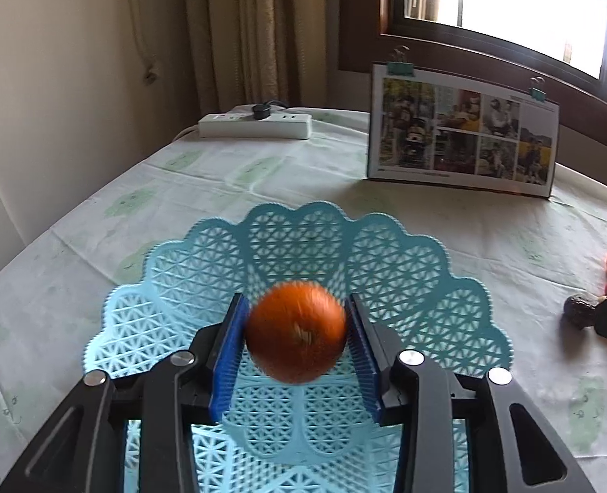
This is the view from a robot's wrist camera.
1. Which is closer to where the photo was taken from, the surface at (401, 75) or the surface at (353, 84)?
the surface at (401, 75)
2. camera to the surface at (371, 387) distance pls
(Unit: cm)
7.8 centimetres
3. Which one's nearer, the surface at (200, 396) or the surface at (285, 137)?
the surface at (200, 396)
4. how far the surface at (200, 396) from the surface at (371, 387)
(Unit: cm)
4.7 centimetres
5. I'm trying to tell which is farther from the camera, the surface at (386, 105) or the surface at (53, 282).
the surface at (386, 105)
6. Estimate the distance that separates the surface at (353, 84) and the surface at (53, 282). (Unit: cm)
82.1 centimetres
